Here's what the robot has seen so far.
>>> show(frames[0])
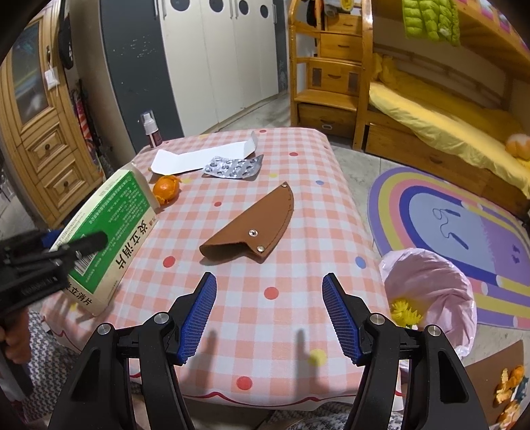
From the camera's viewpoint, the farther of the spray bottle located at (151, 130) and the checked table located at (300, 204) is the spray bottle.
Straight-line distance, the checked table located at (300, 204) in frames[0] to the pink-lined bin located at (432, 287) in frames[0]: 15.7 inches.
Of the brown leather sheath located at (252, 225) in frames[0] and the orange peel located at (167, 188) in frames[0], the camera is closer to the brown leather sheath.
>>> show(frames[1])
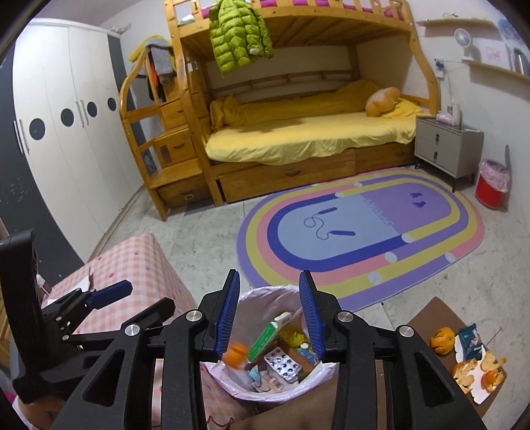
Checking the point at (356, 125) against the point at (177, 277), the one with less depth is the point at (177, 277).
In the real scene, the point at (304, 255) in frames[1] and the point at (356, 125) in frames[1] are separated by 42.1 inches, point to point.
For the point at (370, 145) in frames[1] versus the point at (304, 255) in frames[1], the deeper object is the point at (370, 145) in frames[1].
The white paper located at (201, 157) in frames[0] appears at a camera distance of 14.5 inches.
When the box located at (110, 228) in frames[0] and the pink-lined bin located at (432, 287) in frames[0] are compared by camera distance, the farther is the pink-lined bin.
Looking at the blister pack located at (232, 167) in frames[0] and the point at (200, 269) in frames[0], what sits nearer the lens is the point at (200, 269) in frames[0].
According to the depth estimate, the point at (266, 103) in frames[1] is 85.7 inches from the camera.
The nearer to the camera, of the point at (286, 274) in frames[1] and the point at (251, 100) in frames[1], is the point at (286, 274) in frames[1].
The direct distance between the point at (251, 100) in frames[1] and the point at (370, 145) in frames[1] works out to 64.3 inches.
